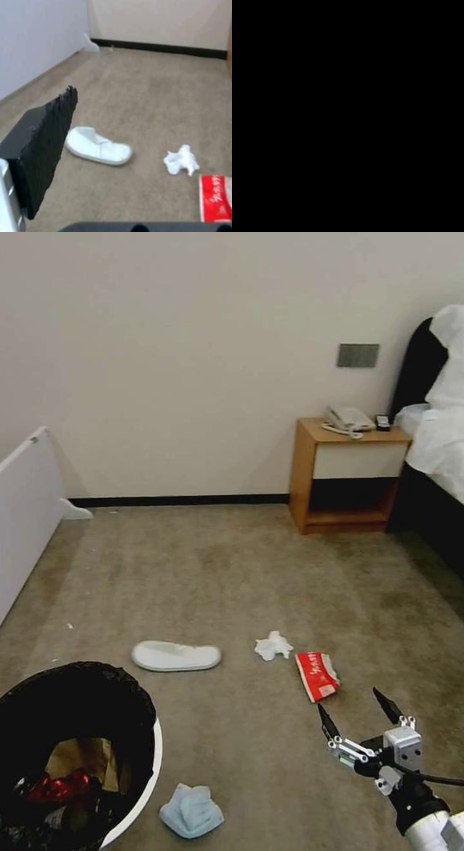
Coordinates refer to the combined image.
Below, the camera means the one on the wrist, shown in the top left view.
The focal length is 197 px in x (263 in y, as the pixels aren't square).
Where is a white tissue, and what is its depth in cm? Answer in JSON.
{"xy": [180, 160], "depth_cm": 63.1}
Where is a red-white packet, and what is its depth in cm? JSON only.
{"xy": [219, 197], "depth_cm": 51.6}
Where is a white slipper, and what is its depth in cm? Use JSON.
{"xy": [98, 147], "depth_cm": 67.7}
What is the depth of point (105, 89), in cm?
106.0
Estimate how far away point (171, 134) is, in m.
0.766
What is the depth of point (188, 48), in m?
1.466
